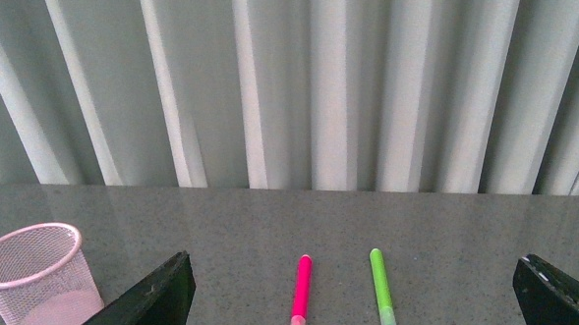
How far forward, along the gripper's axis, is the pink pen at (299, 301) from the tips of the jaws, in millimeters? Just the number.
225
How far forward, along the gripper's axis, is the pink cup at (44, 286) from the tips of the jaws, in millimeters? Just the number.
168
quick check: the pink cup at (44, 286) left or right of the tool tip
left
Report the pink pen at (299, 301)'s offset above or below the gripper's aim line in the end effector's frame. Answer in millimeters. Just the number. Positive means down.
261
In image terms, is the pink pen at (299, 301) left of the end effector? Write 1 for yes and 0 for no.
1
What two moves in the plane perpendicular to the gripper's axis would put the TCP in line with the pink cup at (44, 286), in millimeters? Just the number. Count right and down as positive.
-243, 181
